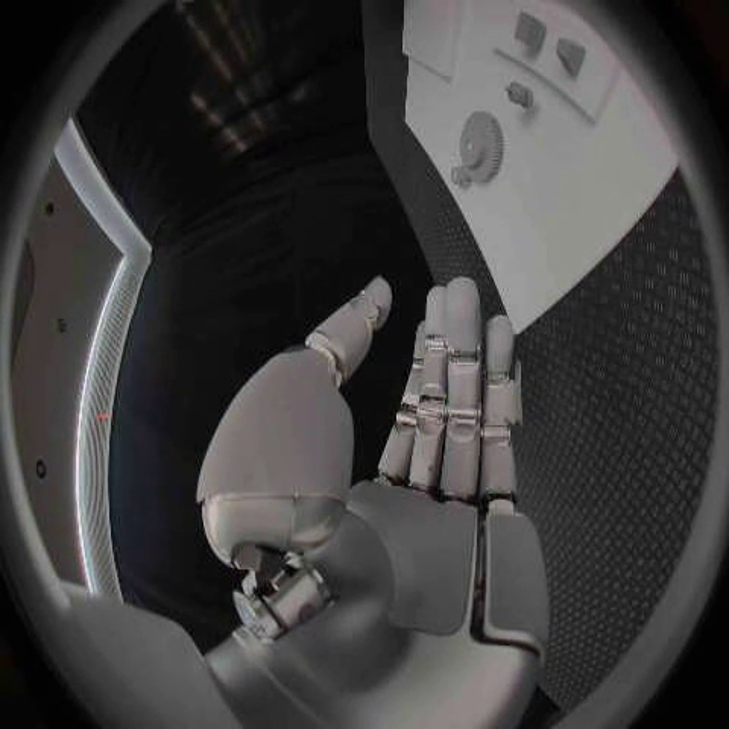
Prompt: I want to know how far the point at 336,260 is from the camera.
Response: 73.3 cm.

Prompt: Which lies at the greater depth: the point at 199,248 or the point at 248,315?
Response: The point at 199,248.

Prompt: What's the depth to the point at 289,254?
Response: 78.4 cm.

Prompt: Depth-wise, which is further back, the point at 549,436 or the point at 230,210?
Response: The point at 230,210.

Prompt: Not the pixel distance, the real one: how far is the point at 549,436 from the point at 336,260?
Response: 75.1 cm.

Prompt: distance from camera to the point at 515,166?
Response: 12.0 cm.

